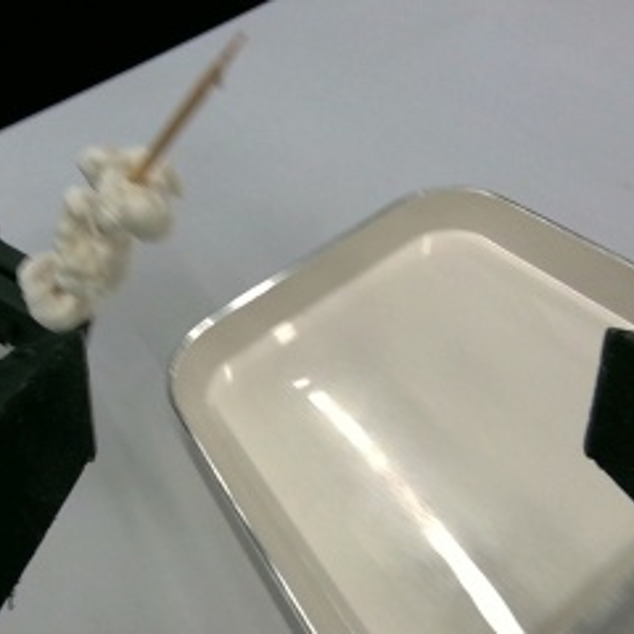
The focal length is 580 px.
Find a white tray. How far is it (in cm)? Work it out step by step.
Position in the image: (384, 384)
Edge pixels: (375, 215), (611, 603)
Apparent size = √((611 − 375)² + (603 − 215)²) = 454 px
Actual size ≈ 15.6 cm
Distance = focal length × actual size ÷ apparent size = 580 × 15.6 ÷ 454 = 19.9 cm
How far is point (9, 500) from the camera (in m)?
0.069
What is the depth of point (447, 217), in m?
0.242
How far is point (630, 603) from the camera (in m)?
0.141
